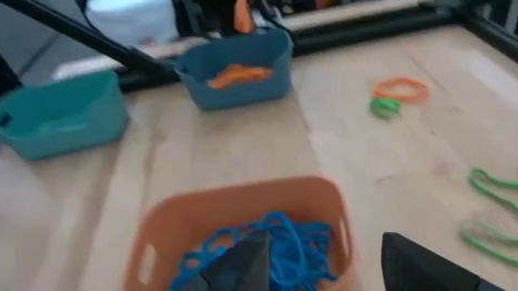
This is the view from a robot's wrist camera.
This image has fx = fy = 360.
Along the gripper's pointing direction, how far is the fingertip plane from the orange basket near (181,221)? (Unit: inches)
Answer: 6.6 inches
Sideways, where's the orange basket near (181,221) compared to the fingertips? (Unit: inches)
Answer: left by 4.2 inches
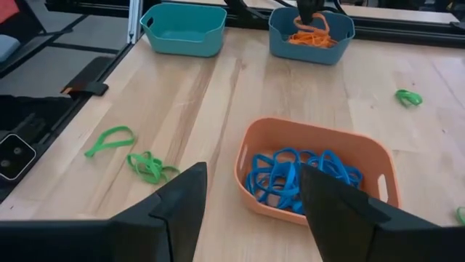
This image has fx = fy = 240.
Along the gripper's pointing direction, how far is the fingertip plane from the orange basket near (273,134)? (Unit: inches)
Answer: 6.9 inches
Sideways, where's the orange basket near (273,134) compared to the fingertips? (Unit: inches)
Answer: right by 1.5 inches
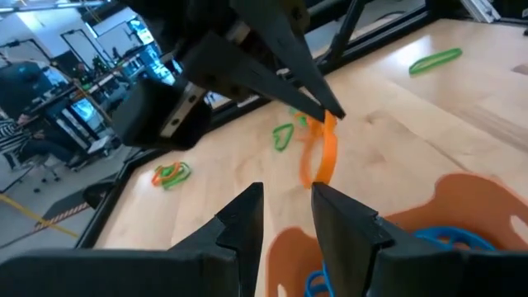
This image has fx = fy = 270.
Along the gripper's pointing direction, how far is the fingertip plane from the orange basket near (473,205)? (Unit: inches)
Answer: 2.2 inches
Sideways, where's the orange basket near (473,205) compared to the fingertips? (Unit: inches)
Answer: right by 5.0 inches
